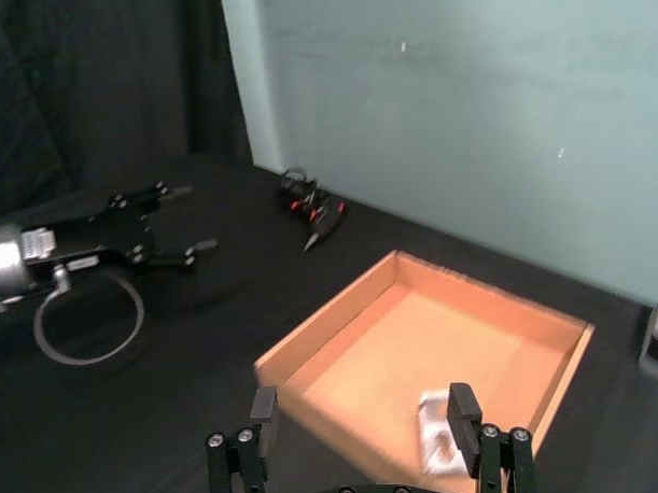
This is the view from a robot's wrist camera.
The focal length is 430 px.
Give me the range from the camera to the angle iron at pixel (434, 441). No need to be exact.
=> 12 inches
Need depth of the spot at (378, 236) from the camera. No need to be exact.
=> 22 inches
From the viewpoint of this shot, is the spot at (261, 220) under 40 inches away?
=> Yes
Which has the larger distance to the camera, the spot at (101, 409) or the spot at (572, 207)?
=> The spot at (572, 207)
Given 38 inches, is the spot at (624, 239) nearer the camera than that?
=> Yes
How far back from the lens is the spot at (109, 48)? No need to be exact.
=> 30 inches
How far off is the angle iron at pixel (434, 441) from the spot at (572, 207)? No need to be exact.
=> 22 inches
